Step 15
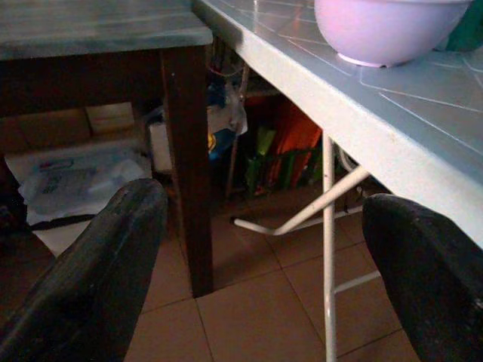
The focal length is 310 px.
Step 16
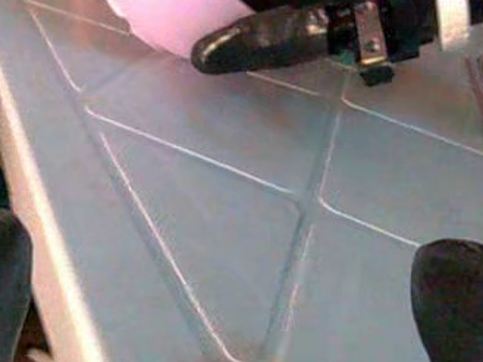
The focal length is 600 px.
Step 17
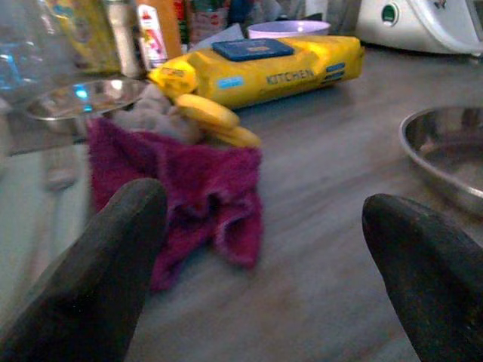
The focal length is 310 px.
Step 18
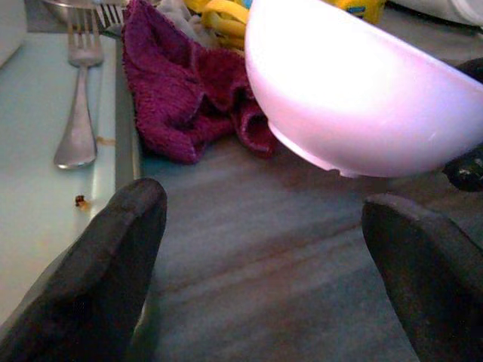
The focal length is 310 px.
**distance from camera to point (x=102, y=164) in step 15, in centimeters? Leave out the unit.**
85.3

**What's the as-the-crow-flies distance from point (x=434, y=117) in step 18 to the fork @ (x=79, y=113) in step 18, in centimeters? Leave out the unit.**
16.9

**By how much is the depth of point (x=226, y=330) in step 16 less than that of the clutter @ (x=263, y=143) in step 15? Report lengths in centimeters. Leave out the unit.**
78.9

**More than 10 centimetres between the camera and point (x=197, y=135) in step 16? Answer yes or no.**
yes

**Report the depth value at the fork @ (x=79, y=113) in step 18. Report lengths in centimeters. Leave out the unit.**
16.4

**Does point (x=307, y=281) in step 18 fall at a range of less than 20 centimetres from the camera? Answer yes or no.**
yes

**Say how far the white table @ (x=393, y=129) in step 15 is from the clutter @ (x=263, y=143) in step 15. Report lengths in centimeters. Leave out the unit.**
74.2

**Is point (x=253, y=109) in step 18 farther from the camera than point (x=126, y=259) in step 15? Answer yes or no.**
yes

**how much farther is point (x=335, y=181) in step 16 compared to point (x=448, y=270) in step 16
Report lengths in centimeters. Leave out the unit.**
14.3

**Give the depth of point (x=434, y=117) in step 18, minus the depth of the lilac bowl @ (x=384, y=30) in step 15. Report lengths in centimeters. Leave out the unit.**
-14.6

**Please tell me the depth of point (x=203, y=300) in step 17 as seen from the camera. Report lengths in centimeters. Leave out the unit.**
15.2

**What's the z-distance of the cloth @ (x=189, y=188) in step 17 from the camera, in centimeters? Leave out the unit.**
18.8

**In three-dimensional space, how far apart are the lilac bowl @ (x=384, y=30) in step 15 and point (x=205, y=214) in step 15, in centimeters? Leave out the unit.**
47.0

